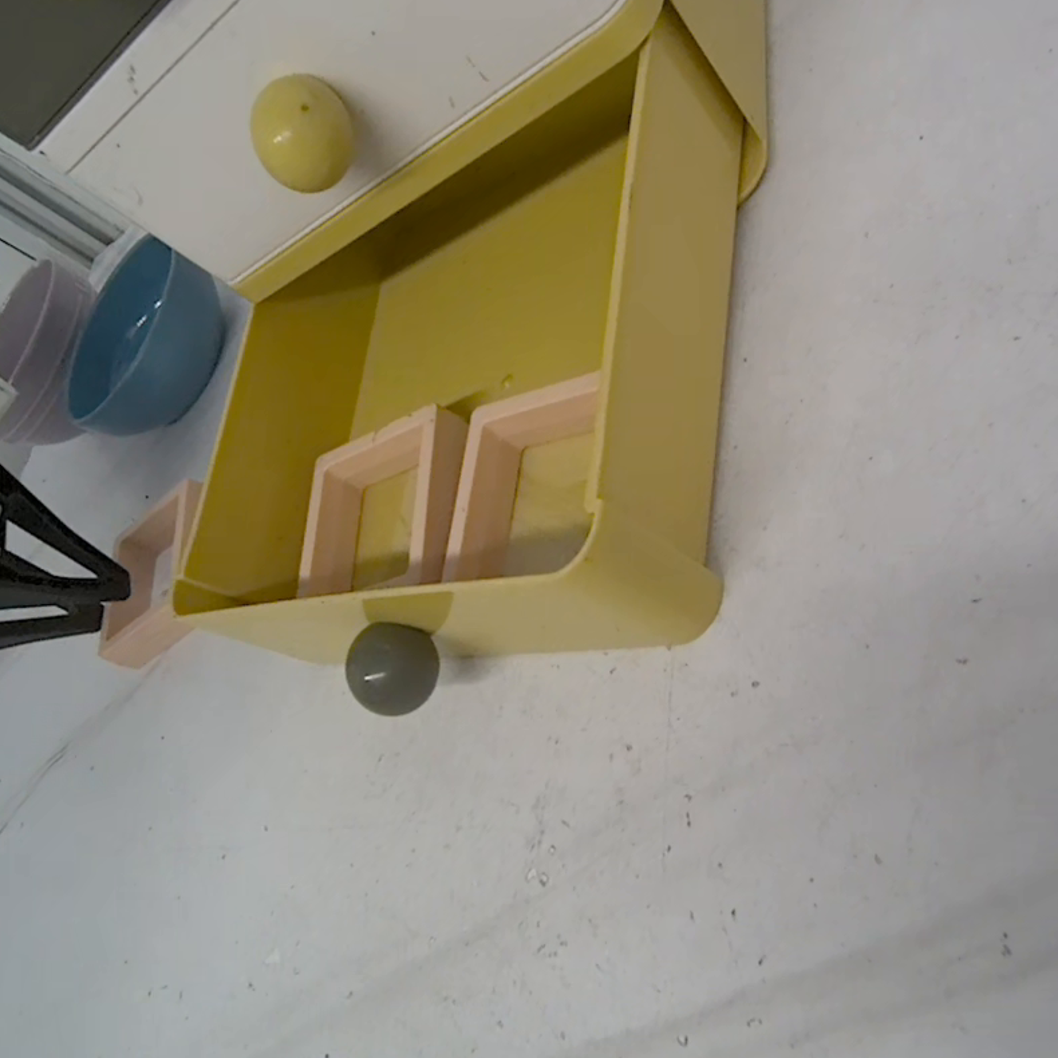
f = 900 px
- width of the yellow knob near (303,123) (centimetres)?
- 2.8 centimetres
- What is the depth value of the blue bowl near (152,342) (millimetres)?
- 479 millimetres
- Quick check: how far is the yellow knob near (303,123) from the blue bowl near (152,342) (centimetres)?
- 28.0 centimetres
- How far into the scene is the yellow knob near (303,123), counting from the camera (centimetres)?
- 25.3 centimetres
